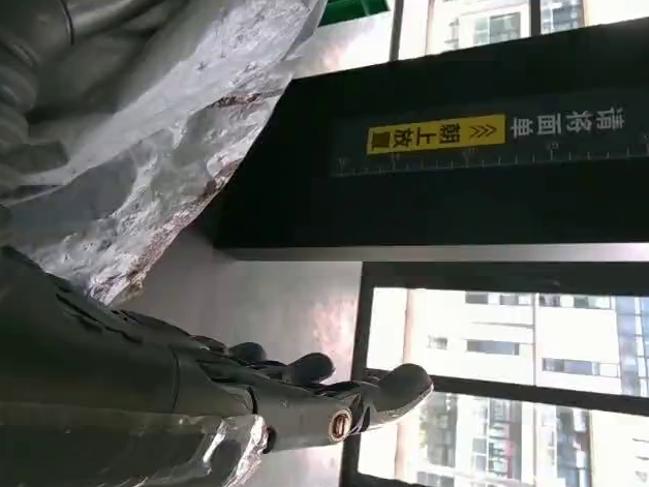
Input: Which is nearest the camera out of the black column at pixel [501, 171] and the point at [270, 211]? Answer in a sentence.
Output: Of the point at [270, 211] and the black column at pixel [501, 171], the one nearer the lens is the black column at pixel [501, 171].
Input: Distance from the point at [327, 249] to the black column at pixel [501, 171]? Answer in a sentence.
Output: The straight-line distance between the black column at pixel [501, 171] and the point at [327, 249] is 127 millimetres.
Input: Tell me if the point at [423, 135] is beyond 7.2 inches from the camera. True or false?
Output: true
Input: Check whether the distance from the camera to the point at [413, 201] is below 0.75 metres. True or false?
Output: true
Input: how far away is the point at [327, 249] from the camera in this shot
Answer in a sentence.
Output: The distance from the camera to the point at [327, 249] is 320 millimetres.
